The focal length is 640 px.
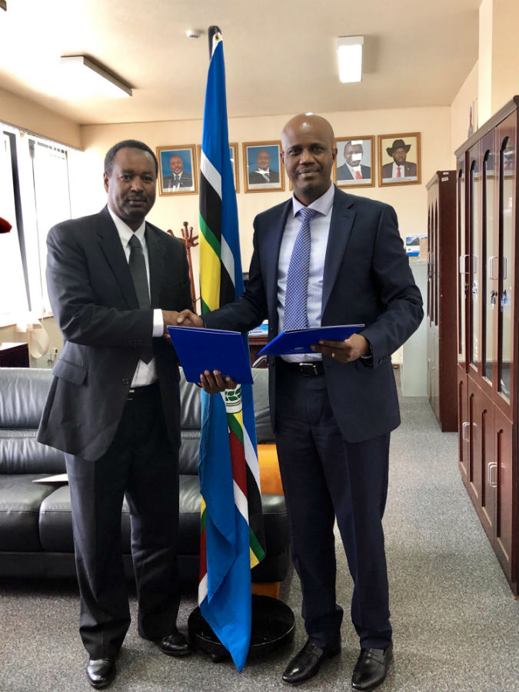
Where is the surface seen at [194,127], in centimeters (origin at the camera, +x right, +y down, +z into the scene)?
(-80, -269, 792)

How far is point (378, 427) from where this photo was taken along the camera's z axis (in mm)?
1885

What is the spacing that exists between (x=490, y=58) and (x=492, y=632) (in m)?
3.57

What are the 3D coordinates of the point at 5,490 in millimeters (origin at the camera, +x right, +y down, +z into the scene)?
(-1061, 606, 2691)

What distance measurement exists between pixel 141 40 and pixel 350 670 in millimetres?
4580

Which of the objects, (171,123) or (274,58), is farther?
(171,123)

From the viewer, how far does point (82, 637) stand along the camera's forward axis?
6.88 ft

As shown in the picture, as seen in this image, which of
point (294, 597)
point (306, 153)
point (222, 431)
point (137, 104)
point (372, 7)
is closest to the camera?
point (306, 153)

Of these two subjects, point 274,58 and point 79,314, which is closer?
point 79,314

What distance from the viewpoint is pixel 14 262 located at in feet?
20.9

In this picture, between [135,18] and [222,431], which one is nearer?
[222,431]

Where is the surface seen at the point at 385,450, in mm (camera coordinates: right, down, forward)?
(381, 314, 1941)

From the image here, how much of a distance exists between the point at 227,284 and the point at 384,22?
3.46m

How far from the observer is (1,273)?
623 centimetres

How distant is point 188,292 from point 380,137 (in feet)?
20.3

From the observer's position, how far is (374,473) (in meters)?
1.92

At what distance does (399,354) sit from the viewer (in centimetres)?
798

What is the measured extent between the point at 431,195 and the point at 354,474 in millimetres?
4096

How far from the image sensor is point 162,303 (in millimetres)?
2094

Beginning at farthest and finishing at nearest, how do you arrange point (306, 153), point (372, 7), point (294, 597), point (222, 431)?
1. point (372, 7)
2. point (294, 597)
3. point (222, 431)
4. point (306, 153)

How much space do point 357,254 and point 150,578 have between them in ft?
4.23

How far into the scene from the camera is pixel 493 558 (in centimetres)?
289

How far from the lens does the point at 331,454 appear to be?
6.32 feet
